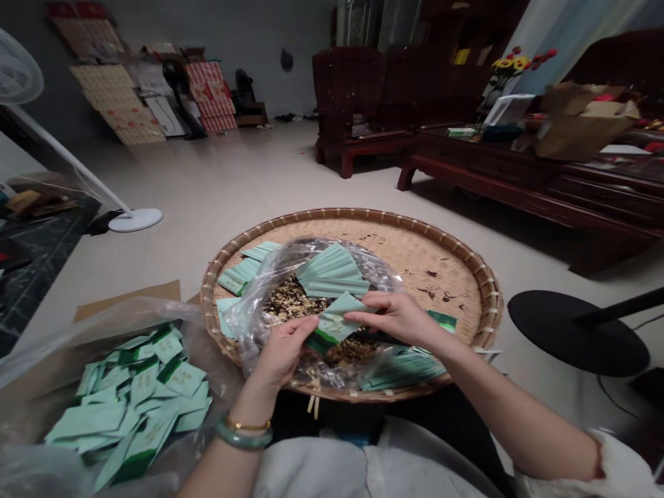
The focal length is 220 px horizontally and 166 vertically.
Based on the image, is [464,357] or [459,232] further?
[459,232]

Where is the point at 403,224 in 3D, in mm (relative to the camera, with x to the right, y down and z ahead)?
(228, -106, 726)

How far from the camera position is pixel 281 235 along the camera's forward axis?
2.461ft

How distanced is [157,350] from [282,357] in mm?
478

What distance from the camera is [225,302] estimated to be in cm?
50.8

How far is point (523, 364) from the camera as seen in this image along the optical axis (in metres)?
0.81

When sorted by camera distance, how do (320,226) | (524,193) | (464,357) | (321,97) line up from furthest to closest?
(321,97), (524,193), (320,226), (464,357)

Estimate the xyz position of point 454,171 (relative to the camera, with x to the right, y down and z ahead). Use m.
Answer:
(0.774, -0.656, 1.450)

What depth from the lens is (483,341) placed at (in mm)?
386

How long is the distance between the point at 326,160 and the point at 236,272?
86.56 inches

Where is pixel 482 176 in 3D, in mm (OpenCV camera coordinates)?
(864, -556, 1328)

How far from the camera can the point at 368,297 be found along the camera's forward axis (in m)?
0.30

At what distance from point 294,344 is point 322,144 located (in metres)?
2.43

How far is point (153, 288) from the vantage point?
626 mm

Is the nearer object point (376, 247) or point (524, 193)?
point (376, 247)

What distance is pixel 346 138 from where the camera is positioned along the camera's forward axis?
177.4 cm

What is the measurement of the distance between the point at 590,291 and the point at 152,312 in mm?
1704

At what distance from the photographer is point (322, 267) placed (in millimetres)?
439

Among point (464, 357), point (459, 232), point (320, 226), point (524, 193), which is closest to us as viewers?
point (464, 357)

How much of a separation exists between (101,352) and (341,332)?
72.5cm

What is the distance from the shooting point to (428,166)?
1.60m

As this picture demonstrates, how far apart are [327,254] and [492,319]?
1.116 feet

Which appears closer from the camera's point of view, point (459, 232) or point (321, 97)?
point (459, 232)
